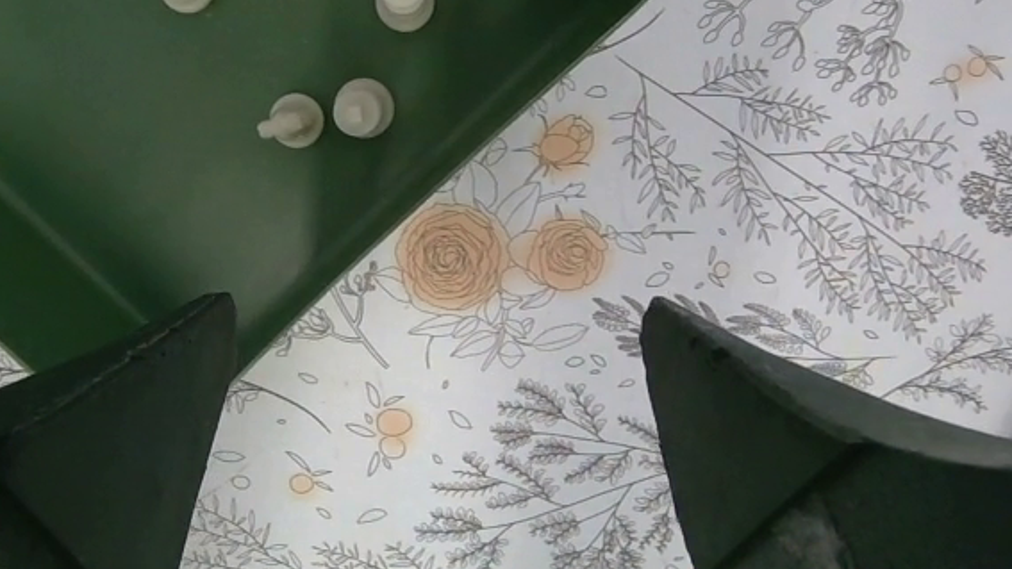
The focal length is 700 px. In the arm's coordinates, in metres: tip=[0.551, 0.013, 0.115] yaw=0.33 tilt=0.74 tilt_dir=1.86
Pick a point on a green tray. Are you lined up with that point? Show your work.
Green tray: at (49, 179)
Where the gripper would land if lowered straight down: (426, 241)
Offset right in the picture ≈ -0.129 m
Offset up in the picture ≈ 0.021 m
Picture right, in the arm's axes = (cos(yaw), sin(yaw)) = (cos(0.33), sin(0.33)) = (0.946, 0.324)
Picture up, in the arm's axes = (-sin(yaw), cos(yaw)) = (-0.324, 0.946)
Move = offset right × picture right + offset up × picture up = -0.129 × (0.946, 0.324) + 0.021 × (-0.324, 0.946) = (-0.129, -0.022) m
New position = tip + move = (0.551, 0.013) + (-0.129, -0.022) = (0.422, -0.009) m
Length of the move = √((-0.129)² + (-0.022)²) = 0.131 m
Lined up (within 0.02 m)? 0.131 ≥ 0.02, so no
